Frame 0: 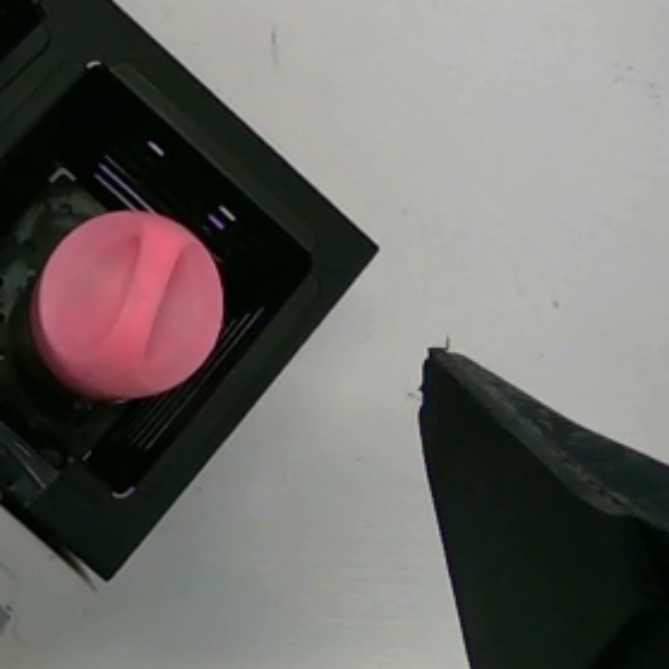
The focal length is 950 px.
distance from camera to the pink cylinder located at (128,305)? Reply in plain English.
That's 7.8 in.
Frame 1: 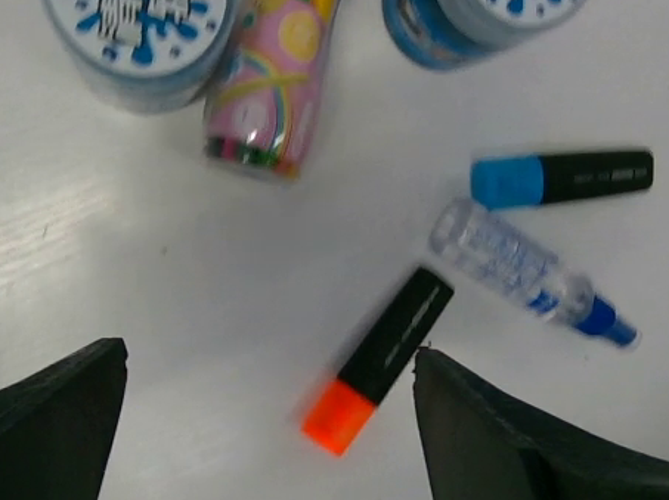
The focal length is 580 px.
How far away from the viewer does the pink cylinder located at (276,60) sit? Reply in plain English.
It's roughly 8.9 in from the lens.
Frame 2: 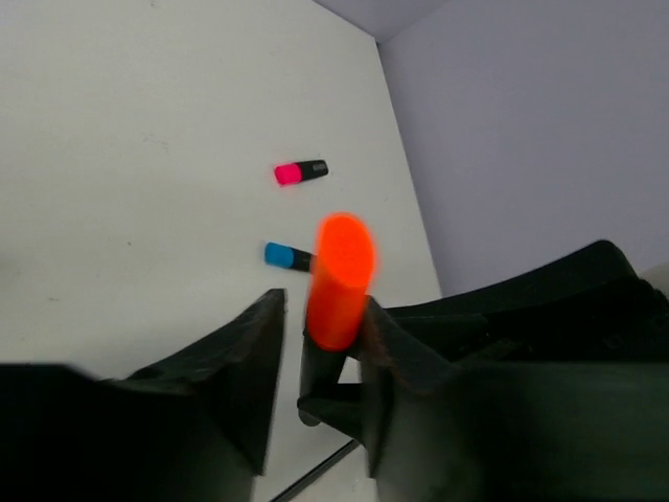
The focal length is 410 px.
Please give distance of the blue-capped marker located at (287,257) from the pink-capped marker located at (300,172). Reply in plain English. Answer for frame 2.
The distance is about 5.0 in.
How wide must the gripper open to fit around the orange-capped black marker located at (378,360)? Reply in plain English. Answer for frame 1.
Somewhere near 1.0 in.
